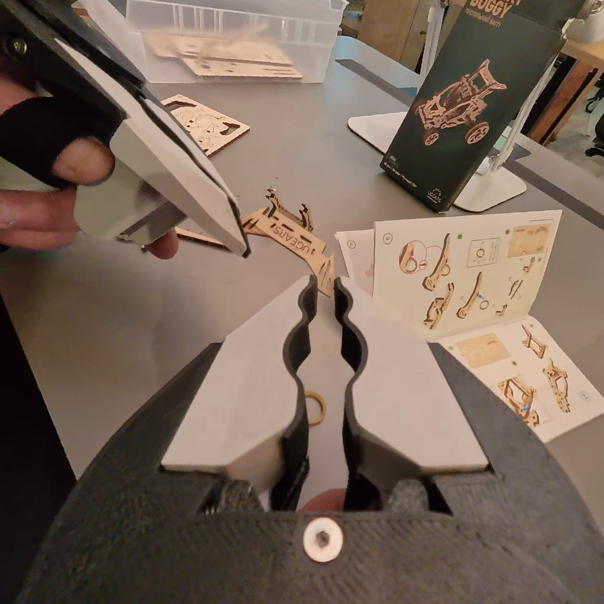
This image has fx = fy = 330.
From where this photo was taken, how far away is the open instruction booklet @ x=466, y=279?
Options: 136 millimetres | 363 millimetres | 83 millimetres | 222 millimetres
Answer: 222 millimetres
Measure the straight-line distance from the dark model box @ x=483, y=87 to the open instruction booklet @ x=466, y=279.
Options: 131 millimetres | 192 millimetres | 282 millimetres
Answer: 192 millimetres
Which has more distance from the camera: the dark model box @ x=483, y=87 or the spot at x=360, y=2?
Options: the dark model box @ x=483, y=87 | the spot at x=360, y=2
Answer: the spot at x=360, y=2
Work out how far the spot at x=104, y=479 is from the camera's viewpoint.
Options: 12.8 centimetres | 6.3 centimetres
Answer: 6.3 centimetres
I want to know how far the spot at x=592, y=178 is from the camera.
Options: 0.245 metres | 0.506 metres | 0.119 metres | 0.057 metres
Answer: 0.506 metres
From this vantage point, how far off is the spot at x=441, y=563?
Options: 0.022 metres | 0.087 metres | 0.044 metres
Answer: 0.044 metres
